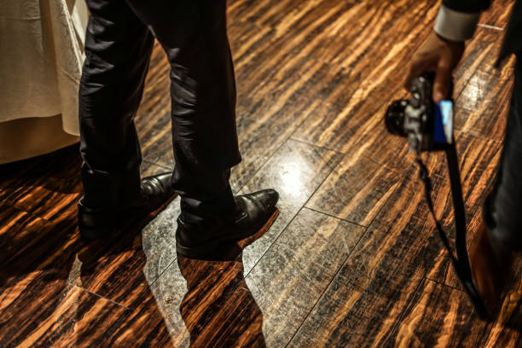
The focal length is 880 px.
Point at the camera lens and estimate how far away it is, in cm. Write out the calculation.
Position in the image: (396, 118)
Edges: (395, 134), (397, 101)
Size in pixels = √((397 − 395)² + (134 − 101)²) = 33 px
Real size ≈ 6.3 cm
Distance = focal length × real size / size in pixels = 880 × 6.3 / 33 = 168.0 cm
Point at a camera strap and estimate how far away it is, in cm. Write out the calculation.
Position in the image: (460, 227)
Edges: (444, 148), (478, 316)
Size in pixels = √((478 − 444)² + (316 − 148)²) = 171 px
Real size ≈ 34.1 cm
Distance = focal length × real size / size in pixels = 880 × 34.1 / 171 = 175.5 cm
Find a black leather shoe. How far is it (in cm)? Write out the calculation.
Position in the image: (230, 230)
Edges: (176, 249), (278, 199)
Size in pixels = √((278 − 176)² + (249 − 199)²) = 114 px
Real size ≈ 27.8 cm
Distance = focal length × real size / size in pixels = 880 × 27.8 / 114 = 214.6 cm
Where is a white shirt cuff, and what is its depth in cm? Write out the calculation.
Position in the image: (455, 24)
Edges: (435, 22), (476, 26)
Size in pixels = √((476 − 435)² + (26 − 22)²) = 41 px
Real size ≈ 7.6 cm
Distance = focal length × real size / size in pixels = 880 × 7.6 / 41 = 163.1 cm
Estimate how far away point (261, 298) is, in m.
2.013
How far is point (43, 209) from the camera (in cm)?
230.3
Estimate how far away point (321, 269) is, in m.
2.079
